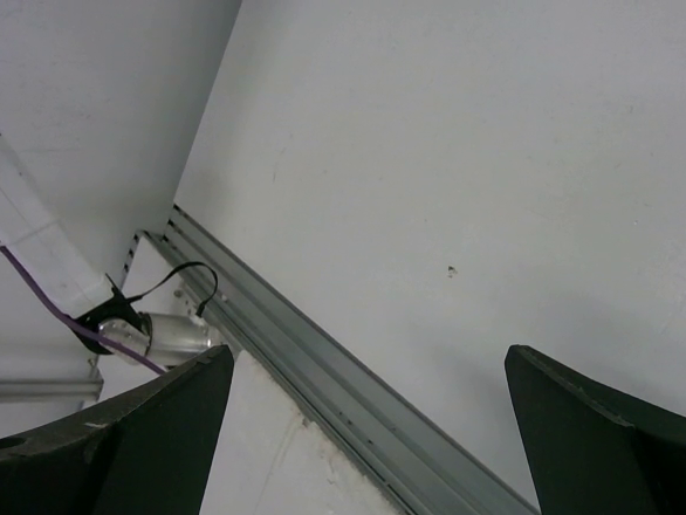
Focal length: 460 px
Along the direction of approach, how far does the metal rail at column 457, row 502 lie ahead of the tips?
26 mm.
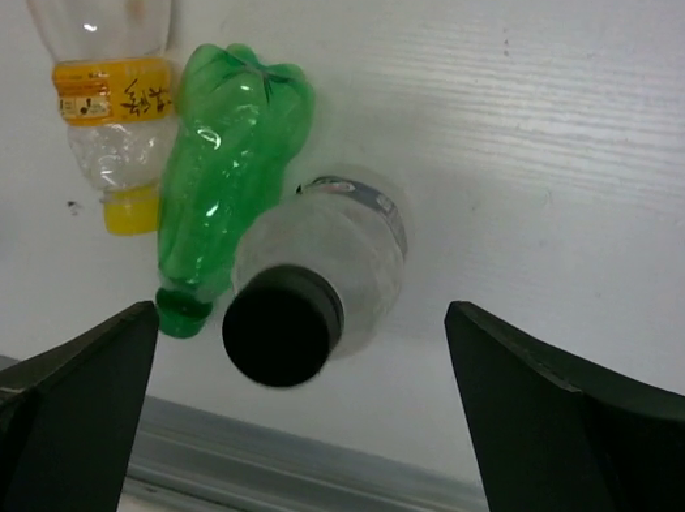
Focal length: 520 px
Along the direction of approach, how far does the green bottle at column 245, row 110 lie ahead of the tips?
101 mm.
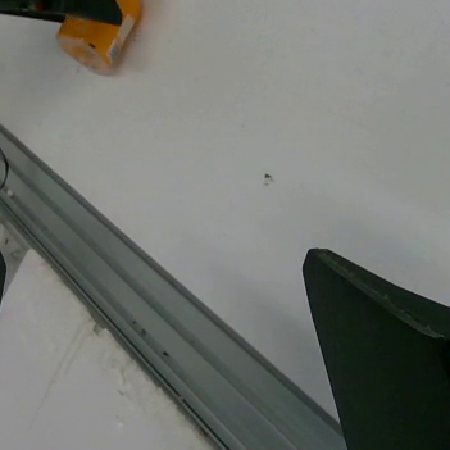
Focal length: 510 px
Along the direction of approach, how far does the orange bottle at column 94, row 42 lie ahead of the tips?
353 mm.
